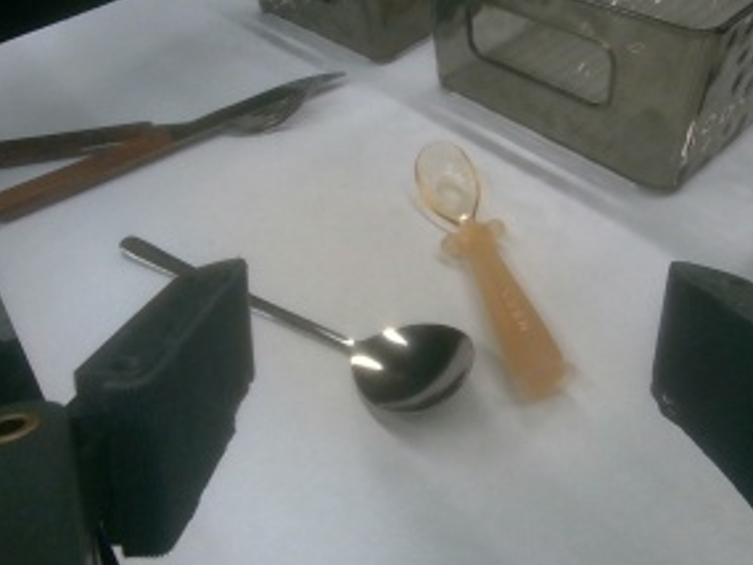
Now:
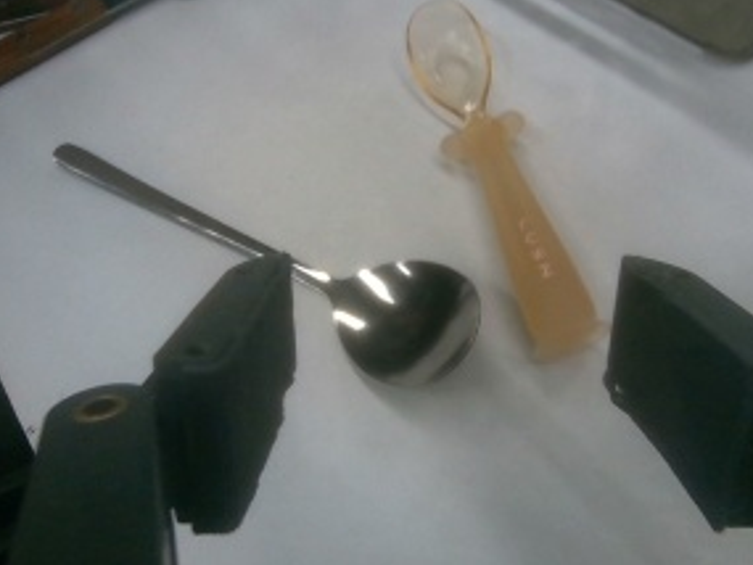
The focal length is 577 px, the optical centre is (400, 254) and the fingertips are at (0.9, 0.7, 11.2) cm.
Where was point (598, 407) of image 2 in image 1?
[570, 438]
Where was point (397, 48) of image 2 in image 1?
[406, 177]
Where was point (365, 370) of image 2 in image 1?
[374, 402]
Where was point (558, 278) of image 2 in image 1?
[533, 331]
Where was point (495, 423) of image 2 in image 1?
[484, 451]
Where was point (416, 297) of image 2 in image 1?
[421, 345]
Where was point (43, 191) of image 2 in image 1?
[107, 273]
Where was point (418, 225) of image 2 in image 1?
[421, 304]
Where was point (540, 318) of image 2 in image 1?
[519, 362]
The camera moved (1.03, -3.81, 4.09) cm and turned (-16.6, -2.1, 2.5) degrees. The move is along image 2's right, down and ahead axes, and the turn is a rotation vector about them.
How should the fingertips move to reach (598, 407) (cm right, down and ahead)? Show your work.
In image 1: (570, 438)
Lens distortion: small
Corrected for the turn = (570, 438) rotated by (16.6, 2.1, -2.5) degrees = (589, 258)
Parallax in y = 258 - 407 = -149 px
Pixels from centre = 258 - 254 = 4 px
Depth = (focal length · move down - pixels from centre · move ahead) / parallax = (577 · (-3.81) - 4 · 4.09) / (-149) = (-2198.37 - 16.36) / (-149) = -2214.73 / (-149) = 14.9 cm
Right of the camera = (x - centre x) · depth / focal length = (598 - 400) · 14.9 / 577 = 5.1 cm
Down from the camera = (y - centre y) · depth / focal length = (407 - 254) · 14.9 / 577 = 4.0 cm
From the fingertips = (right, down, depth) - fingertips = (5.1, 4.0, 14.9) - (0.9, 0.7, 11.2) = (4.2, 3.3, 3.7) cm
If I closed now, would that point be between the fingertips? no
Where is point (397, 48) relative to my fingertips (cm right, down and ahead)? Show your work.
In image 1: (406, 177)
Lens distortion: small
Corrected for the turn = (406, 177) rotated by (16.6, 2.1, -2.5) degrees = (421, -6)
Parallax in y = -6 - 48 = -54 px
Pixels from centre = -6 - 254 = -260 px
Depth = (focal length · move down - pixels from centre · move ahead) / parallax = (577 · (-3.81) - (-260) · 4.09) / (-54) = (-2198.37 - (-1063.4)) / (-54) = -1134.97 / (-54) = 21.0 cm
Right of the camera = (x - centre x) · depth / focal length = (397 - 400) · 21.0 / 577 = -0.1 cm
Down from the camera = (y - centre y) · depth / focal length = (48 - 254) · 21.0 / 577 = -7.5 cm
From the fingertips = (right, down, depth) - fingertips = (-0.1, -7.5, 21.0) - (0.9, 0.7, 11.2) = (-1.0, -8.2, 9.8) cm
If I closed now, would that point be between the fingertips? no
